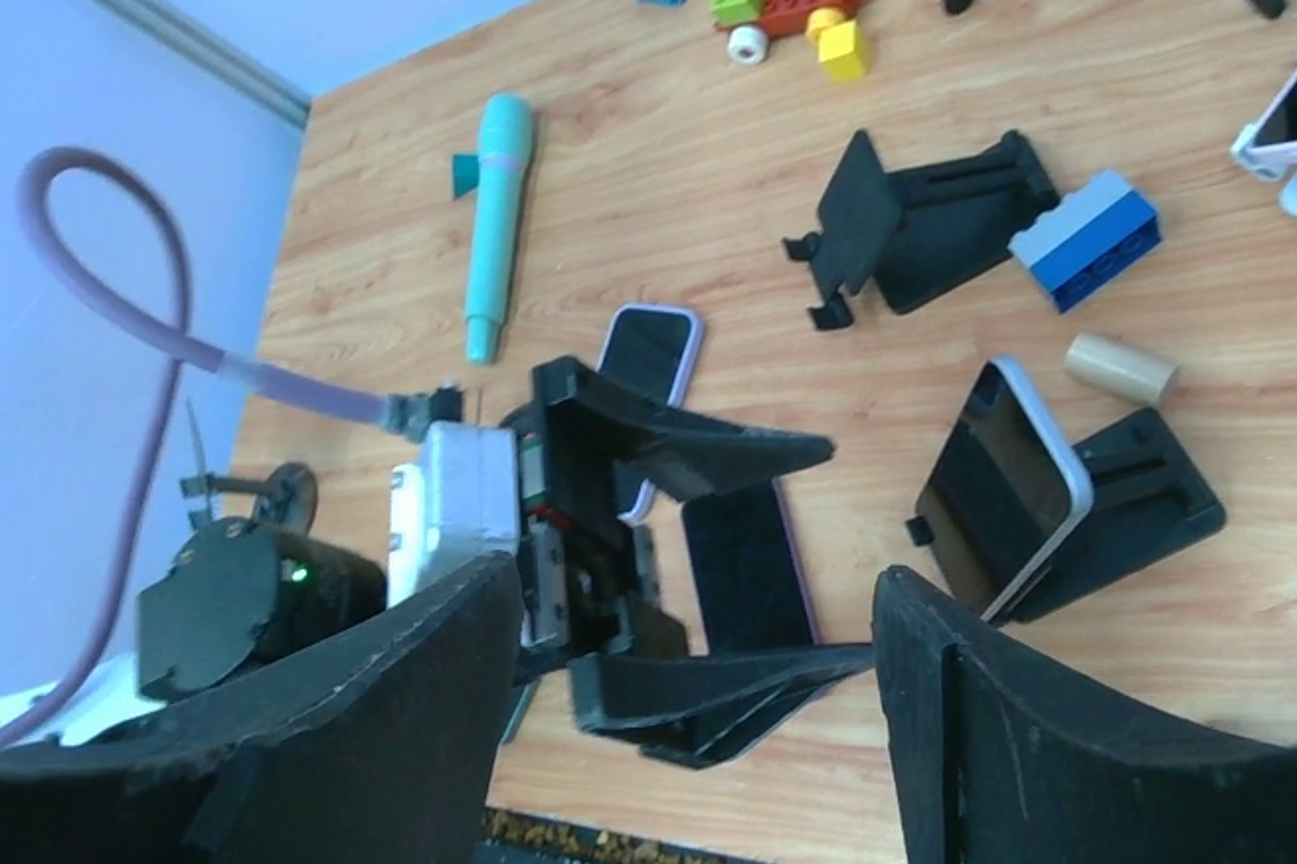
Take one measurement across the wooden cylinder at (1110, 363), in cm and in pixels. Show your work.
Real span ≈ 5.1 cm
Endpoints: (1071, 348), (1172, 389)
Span in pixels = √((1172 - 1071)² + (389 - 348)²) = 109 px
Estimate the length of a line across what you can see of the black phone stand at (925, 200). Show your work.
Real span ≈ 14.3 cm
Endpoints: (803, 262), (1031, 148)
Span in pixels = √((1031 - 803)² + (262 - 148)²) = 255 px
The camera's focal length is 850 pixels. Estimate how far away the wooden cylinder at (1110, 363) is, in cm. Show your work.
Depth = focal length · real span / span in pixels = 850 · 5.1 / 109 = 39.8 cm
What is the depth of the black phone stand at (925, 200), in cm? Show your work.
Depth = focal length · real span / span in pixels = 850 · 14.3 / 255 = 47.7 cm
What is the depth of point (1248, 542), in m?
0.395
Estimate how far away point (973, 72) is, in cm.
53.4
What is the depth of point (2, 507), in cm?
74.2
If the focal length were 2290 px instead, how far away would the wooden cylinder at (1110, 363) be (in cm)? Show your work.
Depth = focal length · real span / span in pixels = 2290 · 5.1 / 109 = 107.1 cm
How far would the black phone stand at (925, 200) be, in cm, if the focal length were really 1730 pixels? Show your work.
Depth = focal length · real span / span in pixels = 1730 · 14.3 / 255 = 97.0 cm
